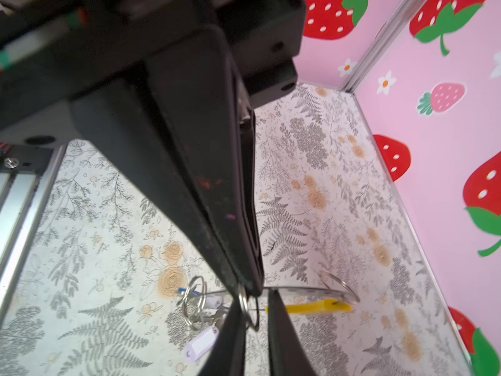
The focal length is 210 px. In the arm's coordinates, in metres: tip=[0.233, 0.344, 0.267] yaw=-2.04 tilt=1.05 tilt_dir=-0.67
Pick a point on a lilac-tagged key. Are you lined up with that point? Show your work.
Lilac-tagged key: at (200, 345)
Where the gripper would land if it went straight down: (195, 316)
Gap right in the picture: about 0.012 m
Gap up in the picture: about -0.032 m
Picture right, in the arm's axes = (cos(yaw), sin(yaw)) = (cos(-2.04), sin(-2.04)) = (-0.452, -0.892)
Picture up, in the arm's axes = (-sin(yaw), cos(yaw)) = (0.892, -0.452)
Move = gap right * picture right + gap up * picture up = 0.012 * (-0.452, -0.892) + (-0.032) * (0.892, -0.452) = (-0.034, 0.004) m
Target = tip + move = (0.233, 0.344) + (-0.034, 0.004) = (0.199, 0.348) m
Distance to move = sqrt((-0.034)^2 + 0.004^2) = 0.034 m
Lined up (within 0.02 m)? 0.034 >= 0.02, so no
